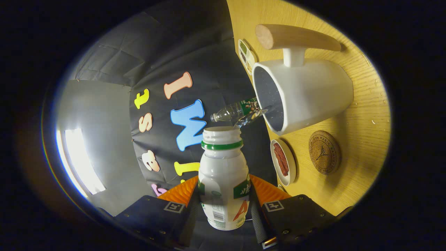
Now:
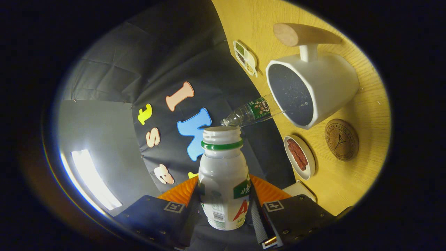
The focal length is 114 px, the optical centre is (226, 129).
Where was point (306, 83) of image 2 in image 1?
[280, 88]
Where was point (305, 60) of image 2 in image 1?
[287, 65]
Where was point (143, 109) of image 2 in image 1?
[141, 94]
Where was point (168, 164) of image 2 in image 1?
[156, 151]
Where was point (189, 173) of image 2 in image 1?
[175, 163]
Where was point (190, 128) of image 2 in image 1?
[182, 118]
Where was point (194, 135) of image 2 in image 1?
[185, 125]
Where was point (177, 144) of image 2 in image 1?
[168, 132]
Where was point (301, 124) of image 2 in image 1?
[276, 129]
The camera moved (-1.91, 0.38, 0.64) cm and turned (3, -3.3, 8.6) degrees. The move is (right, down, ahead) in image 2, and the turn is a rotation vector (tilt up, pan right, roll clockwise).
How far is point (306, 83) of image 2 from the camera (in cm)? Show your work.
Match in image 1: (280, 88)
Lens distortion: too large to triangulate
Estimated depth ≈ 5.2 cm
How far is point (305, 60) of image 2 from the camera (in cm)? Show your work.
Match in image 1: (287, 65)
Lens distortion: too large to triangulate
Estimated depth ≈ 4.9 cm
